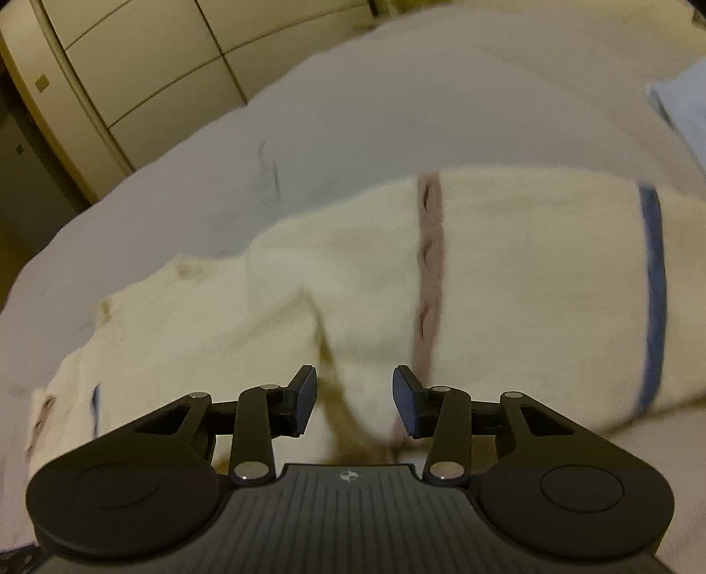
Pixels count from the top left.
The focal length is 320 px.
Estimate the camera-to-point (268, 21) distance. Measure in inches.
about 47.5 in
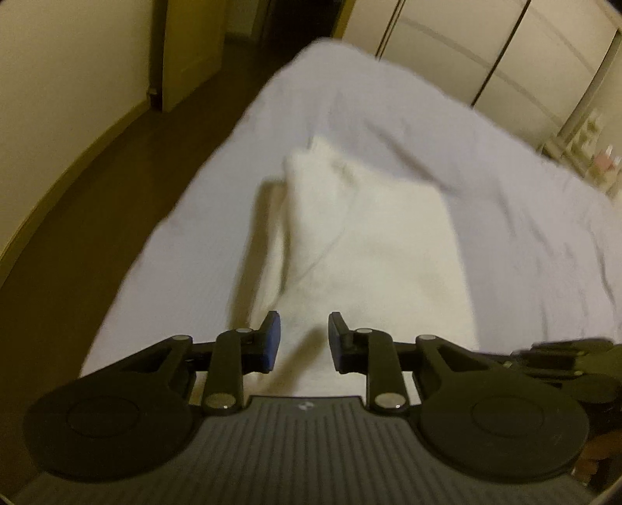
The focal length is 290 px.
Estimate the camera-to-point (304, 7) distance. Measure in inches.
about 72.4 in
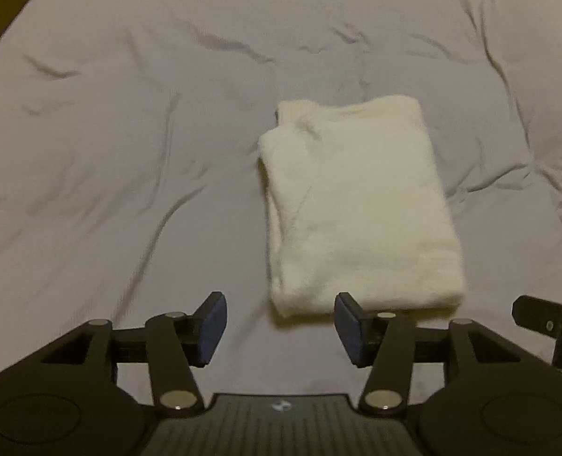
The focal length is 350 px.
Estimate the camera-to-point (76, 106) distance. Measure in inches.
about 19.1 in
